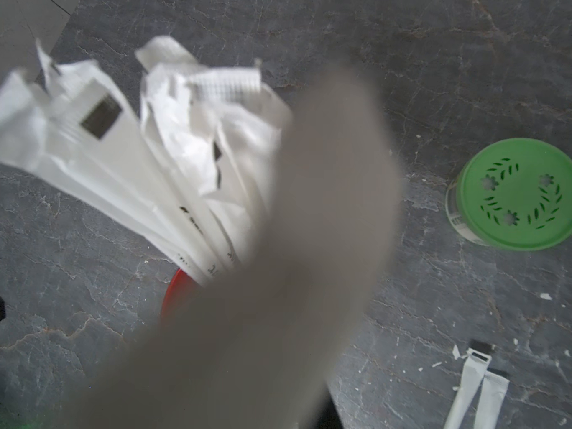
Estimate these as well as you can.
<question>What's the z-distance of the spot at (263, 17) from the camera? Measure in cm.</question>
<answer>29.3 cm.</answer>
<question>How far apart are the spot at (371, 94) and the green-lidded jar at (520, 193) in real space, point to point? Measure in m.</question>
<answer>The distance is about 0.140 m.</answer>
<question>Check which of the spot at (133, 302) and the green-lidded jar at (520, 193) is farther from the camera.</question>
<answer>The spot at (133, 302) is further away.</answer>
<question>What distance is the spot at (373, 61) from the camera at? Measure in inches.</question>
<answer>10.0 in or so.</answer>
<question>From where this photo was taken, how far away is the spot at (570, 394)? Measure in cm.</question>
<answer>That's 19.6 cm.</answer>
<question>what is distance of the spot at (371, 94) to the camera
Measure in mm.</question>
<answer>About 253 mm.</answer>
